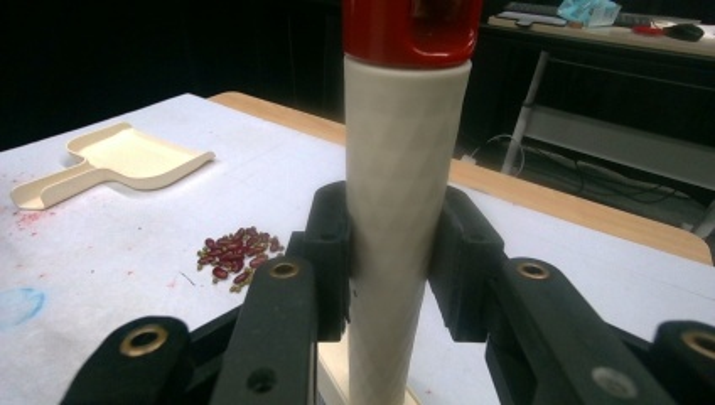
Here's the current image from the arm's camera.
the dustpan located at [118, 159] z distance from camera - 47 cm
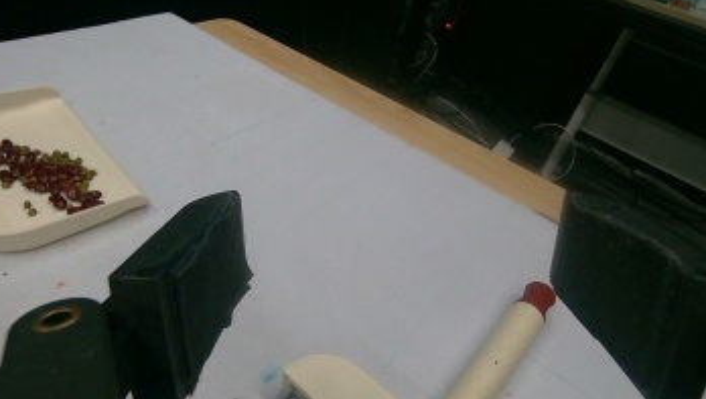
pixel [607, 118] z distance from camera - 145 cm
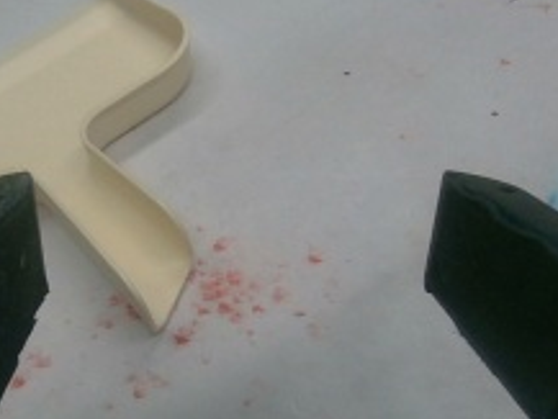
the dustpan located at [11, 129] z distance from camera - 23 cm
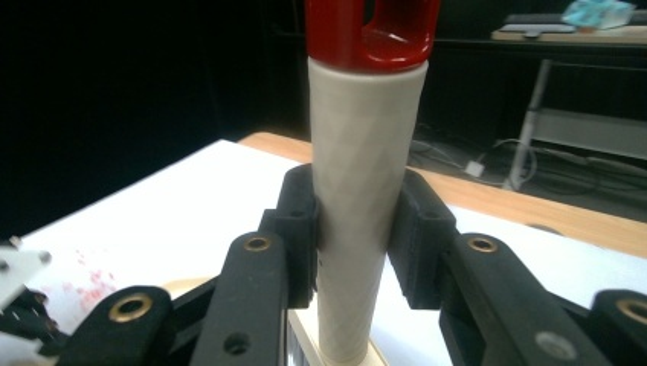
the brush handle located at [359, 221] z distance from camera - 9 cm
